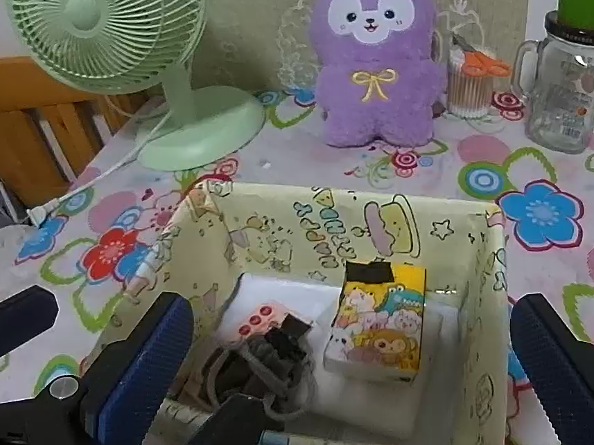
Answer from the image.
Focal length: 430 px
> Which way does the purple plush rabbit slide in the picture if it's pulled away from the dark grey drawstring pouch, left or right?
right
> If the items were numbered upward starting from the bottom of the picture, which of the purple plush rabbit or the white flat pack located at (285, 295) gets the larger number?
the purple plush rabbit
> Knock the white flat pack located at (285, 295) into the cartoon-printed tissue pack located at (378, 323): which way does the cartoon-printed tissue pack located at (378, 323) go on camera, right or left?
right
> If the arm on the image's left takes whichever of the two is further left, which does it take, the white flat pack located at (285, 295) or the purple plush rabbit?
the white flat pack
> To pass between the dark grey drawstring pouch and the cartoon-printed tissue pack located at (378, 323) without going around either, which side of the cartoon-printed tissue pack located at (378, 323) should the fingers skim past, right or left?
left
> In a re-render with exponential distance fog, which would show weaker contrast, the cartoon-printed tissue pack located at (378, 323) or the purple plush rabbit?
the purple plush rabbit
